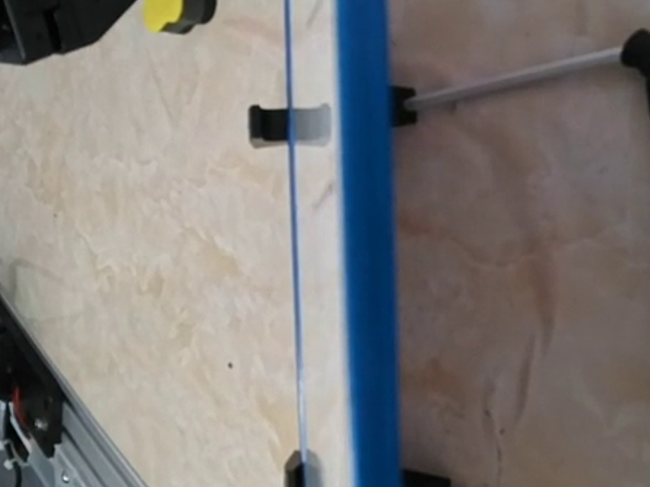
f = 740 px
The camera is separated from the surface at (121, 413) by 482 mm.
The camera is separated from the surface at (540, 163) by 229 mm.
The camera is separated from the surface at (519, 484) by 248 mm.
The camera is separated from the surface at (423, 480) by 274 mm.
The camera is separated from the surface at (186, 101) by 380 mm.
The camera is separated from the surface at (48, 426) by 563 mm.
